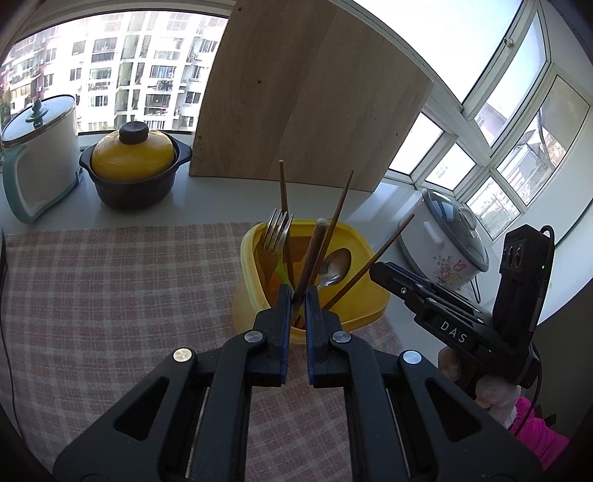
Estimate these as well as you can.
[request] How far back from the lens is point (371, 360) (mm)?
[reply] Roughly 65mm from the viewpoint.
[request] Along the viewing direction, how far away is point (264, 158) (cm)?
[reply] It's about 46.0cm away.
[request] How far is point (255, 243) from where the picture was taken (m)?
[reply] Depth: 0.195m.
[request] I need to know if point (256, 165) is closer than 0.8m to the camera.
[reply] yep
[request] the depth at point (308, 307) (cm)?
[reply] Roughly 10.1cm from the viewpoint.
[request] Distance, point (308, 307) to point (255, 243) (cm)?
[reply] I get 10.5cm.
